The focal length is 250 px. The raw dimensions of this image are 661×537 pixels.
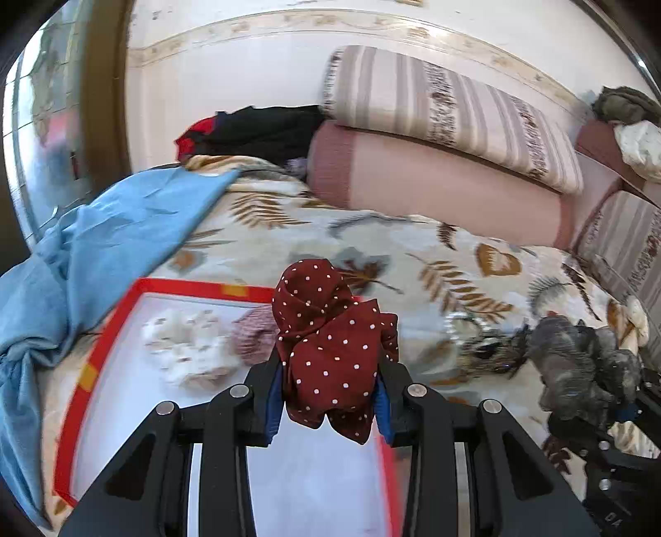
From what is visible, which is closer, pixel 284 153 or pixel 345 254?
pixel 345 254

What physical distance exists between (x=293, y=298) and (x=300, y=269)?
0.014 metres

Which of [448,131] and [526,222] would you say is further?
[526,222]

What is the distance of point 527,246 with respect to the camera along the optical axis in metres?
0.536

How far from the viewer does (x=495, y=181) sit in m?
0.496

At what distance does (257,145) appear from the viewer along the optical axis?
0.587 meters

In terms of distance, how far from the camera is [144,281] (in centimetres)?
24.2

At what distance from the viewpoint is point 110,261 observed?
0.268m

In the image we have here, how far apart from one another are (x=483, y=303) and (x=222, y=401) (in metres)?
0.365

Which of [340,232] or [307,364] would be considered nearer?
[307,364]

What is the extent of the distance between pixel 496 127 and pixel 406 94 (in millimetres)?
229

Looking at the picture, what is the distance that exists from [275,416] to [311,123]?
69.6 centimetres

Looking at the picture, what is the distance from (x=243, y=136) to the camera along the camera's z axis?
23.63 inches

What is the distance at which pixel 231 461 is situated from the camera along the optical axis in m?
0.047

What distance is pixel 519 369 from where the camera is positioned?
0.234 m

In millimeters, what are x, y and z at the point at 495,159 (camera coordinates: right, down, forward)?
(380, -267, 443)

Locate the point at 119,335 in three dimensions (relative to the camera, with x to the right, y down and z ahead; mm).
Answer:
(-222, 62, 196)
